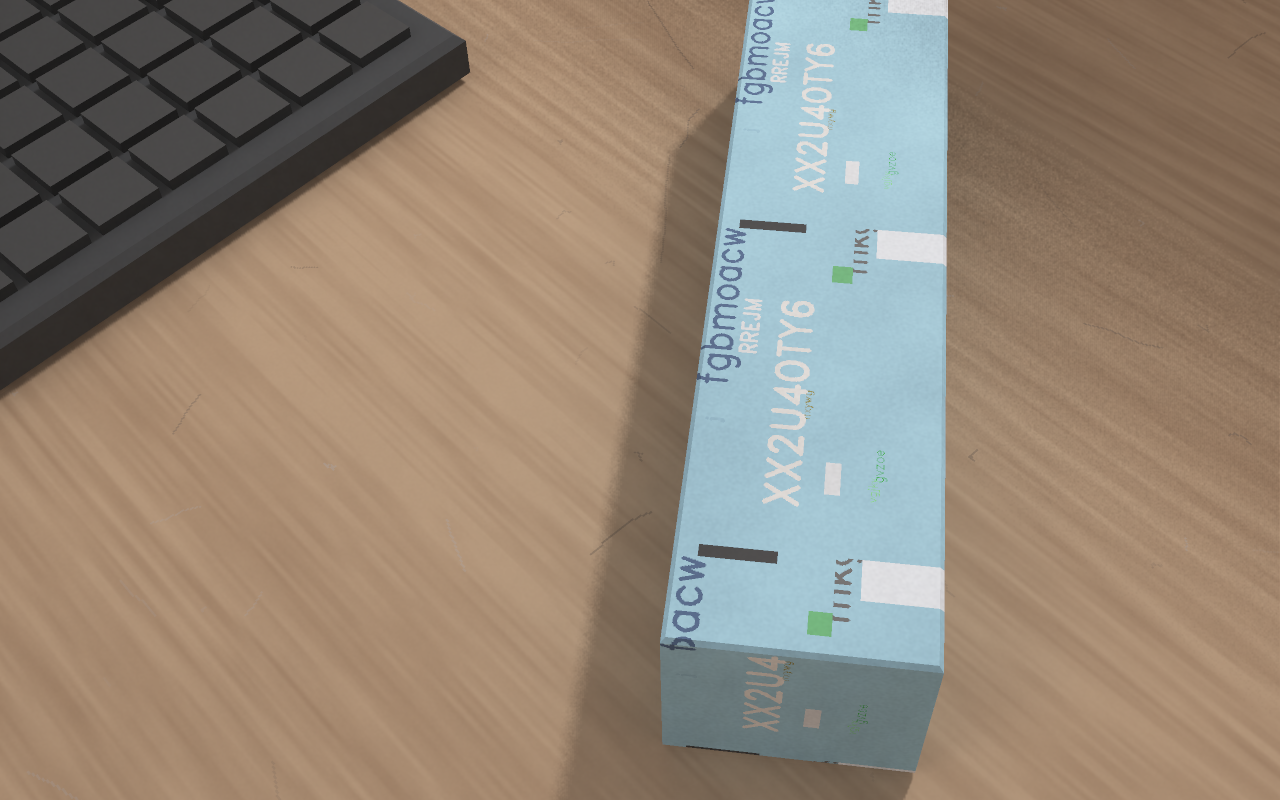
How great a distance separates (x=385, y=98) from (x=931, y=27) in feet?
0.43

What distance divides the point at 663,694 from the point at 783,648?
2.7cm

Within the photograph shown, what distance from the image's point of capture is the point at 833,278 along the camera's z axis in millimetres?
283

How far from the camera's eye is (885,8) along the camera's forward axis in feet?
1.09

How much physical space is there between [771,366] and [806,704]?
0.06 meters

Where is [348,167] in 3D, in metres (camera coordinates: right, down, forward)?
(-0.071, -0.057, 0.362)

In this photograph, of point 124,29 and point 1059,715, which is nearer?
point 1059,715

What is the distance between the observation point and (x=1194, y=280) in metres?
0.33

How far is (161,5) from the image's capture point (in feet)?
1.24

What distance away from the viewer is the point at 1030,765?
262mm

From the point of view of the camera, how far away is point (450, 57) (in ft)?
1.22

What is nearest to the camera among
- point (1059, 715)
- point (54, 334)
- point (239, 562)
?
point (1059, 715)

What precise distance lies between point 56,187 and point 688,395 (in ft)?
0.50

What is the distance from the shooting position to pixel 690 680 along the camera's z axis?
0.24m

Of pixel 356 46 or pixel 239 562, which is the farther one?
pixel 356 46

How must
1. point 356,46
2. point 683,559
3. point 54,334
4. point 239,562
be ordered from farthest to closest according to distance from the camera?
point 356,46, point 54,334, point 239,562, point 683,559

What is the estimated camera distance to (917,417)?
0.26 meters

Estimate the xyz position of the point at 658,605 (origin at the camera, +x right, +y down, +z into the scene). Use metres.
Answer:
(0.004, 0.039, 0.284)

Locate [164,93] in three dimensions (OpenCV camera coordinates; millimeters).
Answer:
(-115, -74, 359)

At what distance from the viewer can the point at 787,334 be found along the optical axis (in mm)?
275

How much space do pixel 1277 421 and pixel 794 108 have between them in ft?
0.39

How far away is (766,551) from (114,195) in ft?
0.59

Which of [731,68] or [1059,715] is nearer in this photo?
[1059,715]
